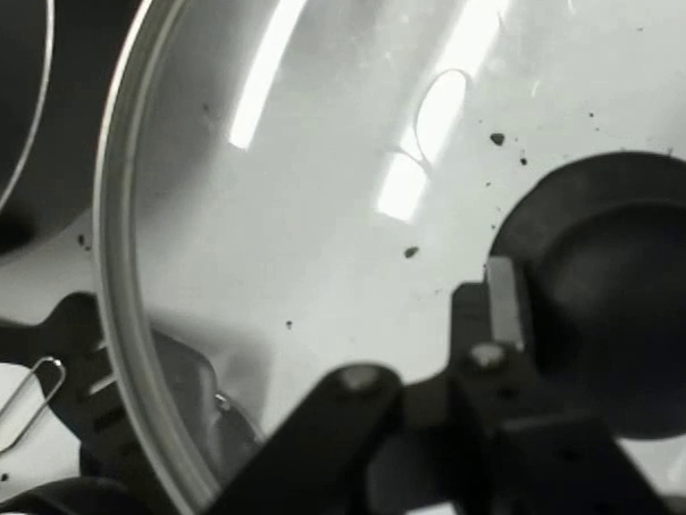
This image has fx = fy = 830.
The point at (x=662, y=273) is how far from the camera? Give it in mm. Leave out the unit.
144

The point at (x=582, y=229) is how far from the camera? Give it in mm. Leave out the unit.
150

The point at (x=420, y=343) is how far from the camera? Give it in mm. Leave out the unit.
370

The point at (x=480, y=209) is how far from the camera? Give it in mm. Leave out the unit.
349

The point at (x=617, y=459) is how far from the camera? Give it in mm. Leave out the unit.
94

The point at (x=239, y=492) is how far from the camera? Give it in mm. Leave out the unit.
102

